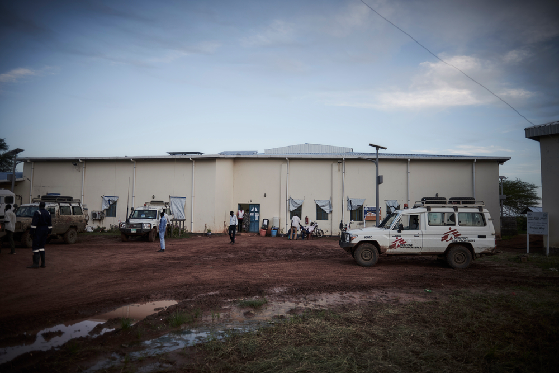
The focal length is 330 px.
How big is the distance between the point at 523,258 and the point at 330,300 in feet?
33.9

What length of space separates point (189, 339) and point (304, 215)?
1980cm

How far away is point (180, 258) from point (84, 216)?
7882 mm

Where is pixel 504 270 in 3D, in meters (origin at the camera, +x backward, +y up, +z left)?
(-10.96, -2.83, -7.54)

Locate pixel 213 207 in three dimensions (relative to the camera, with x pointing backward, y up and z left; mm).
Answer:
(-23500, -1485, 4757)

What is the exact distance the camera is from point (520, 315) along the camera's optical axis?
6.11m

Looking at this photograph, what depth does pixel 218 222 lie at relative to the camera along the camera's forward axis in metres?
23.7

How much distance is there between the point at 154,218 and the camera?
1862 cm

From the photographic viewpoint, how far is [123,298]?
7.05m

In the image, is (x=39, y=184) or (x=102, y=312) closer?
(x=102, y=312)

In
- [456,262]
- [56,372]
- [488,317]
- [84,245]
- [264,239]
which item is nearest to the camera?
[56,372]

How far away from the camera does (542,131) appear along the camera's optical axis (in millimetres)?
15664

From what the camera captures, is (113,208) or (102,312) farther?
(113,208)

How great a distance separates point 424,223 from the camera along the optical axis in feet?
37.2

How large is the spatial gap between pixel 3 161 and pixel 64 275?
46166 mm

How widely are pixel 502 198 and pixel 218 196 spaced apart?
21.4 m

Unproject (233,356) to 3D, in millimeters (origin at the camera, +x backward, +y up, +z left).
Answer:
(-4332, -2250, 603)

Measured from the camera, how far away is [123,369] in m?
3.98

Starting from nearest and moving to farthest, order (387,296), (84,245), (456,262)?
1. (387,296)
2. (456,262)
3. (84,245)

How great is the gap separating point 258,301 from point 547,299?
6.35 metres

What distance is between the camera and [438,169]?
78.6ft

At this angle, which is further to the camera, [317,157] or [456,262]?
[317,157]

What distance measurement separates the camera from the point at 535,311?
6340 mm
